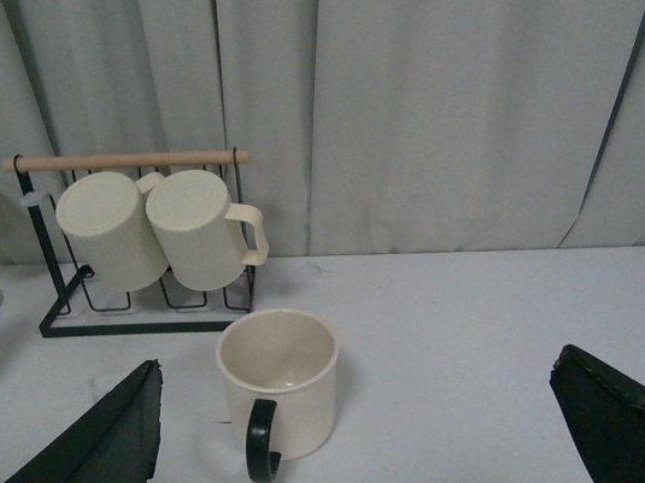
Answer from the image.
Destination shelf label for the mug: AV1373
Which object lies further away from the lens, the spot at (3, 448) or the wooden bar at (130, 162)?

the wooden bar at (130, 162)

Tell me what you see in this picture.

I see two light-colored mugs on a dark rack and another mug standing on a white surface, with curtains behind and my dark gripper tips at the edges.

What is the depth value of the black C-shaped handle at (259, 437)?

approximately 313 millimetres

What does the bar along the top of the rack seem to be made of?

The bar along the top of the rack seems to be made of wood.

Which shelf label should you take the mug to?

I should take the mug to the shelf labeled AV1373.

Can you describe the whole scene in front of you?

A cream mug with a black handle stands on a white surface, in front of a black rack holding two more cream mugs. Pale grey curtains hang behind them. The dark tips of my gripper show at the lower left and right edges.

